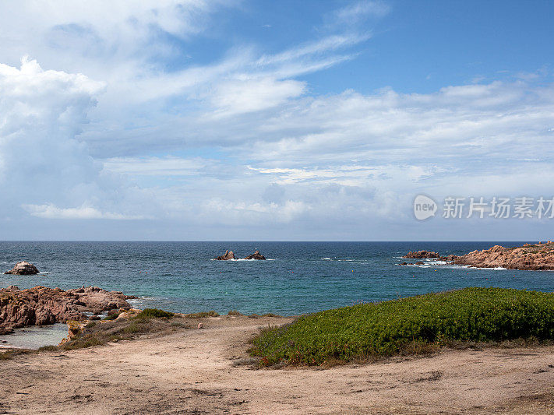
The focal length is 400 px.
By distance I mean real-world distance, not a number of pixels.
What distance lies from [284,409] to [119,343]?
44.0 ft

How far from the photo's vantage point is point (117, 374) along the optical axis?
12.6m

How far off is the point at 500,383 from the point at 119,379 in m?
10.1

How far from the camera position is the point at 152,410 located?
876 centimetres

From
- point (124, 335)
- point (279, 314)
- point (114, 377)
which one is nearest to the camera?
point (114, 377)

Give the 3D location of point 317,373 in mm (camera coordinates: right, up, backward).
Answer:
(1172, -4817, -11705)

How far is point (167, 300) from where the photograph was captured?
4421 cm

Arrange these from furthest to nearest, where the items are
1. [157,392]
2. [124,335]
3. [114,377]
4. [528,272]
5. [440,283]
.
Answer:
[528,272], [440,283], [124,335], [114,377], [157,392]

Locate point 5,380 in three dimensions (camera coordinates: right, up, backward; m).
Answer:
(-7.60, -4.86, -11.28)

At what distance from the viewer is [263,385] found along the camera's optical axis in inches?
424

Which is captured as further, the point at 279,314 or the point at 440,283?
the point at 440,283

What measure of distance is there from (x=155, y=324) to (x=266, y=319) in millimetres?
7500

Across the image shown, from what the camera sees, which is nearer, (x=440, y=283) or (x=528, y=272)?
(x=440, y=283)

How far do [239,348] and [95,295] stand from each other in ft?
97.3

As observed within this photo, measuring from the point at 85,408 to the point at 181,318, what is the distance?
18.0 metres

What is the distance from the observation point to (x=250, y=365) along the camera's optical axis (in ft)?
45.4

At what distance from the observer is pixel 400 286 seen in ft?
186

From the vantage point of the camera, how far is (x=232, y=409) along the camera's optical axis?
873cm

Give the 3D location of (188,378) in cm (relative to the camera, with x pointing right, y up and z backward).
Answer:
(-268, -515, -1215)

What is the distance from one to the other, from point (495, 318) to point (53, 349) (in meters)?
18.1

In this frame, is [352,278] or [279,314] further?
[352,278]

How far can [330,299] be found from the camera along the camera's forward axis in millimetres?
43927

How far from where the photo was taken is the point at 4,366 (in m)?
13.2
